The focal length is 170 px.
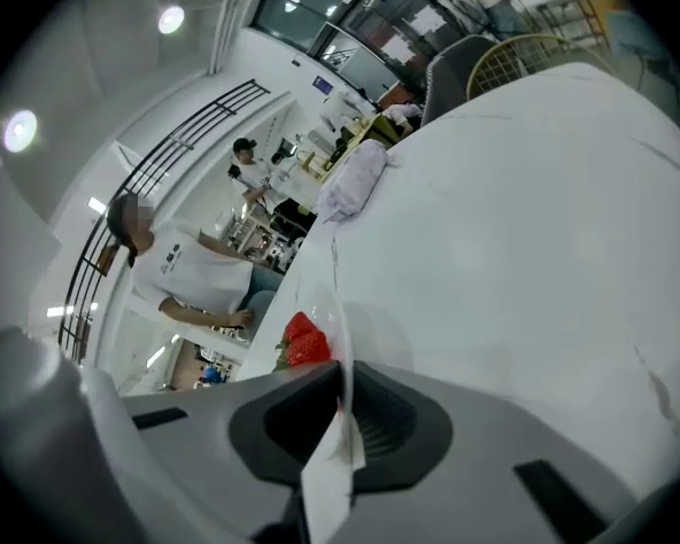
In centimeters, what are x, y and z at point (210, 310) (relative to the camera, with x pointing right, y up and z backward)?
(-65.5, -19.1, -75.6)

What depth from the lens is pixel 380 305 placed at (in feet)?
0.544

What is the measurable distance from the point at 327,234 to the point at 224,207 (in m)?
3.747

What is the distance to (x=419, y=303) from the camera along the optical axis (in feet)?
0.435

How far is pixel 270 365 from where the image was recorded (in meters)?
0.299

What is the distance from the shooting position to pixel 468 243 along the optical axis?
0.120m

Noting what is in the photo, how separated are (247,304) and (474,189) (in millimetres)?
945

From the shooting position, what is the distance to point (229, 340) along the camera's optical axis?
2427mm

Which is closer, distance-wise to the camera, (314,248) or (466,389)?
(466,389)

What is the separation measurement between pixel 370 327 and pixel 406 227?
0.119 meters

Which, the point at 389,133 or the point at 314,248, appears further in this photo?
the point at 389,133

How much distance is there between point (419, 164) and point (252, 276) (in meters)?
0.844

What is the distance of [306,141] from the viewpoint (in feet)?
4.751

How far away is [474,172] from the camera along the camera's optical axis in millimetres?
140

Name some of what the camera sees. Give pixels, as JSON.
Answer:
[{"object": "strawberries", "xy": [302, 340]}]

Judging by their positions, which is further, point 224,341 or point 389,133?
point 224,341

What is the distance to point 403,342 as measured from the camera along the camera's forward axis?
0.414ft

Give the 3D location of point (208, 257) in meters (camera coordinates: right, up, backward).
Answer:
(-0.624, 0.071, -0.717)
